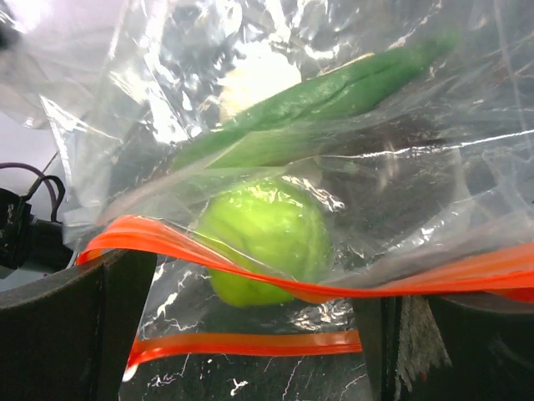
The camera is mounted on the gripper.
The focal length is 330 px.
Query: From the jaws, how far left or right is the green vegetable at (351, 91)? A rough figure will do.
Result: 67 mm right
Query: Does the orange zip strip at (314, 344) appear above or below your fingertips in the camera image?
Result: below
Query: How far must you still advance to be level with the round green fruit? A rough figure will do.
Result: 20 mm
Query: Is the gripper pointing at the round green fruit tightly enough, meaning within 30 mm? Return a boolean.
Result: true
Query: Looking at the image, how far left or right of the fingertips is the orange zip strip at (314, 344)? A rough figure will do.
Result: 35 mm right
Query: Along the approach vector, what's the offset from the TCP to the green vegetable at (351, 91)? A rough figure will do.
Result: 116 mm
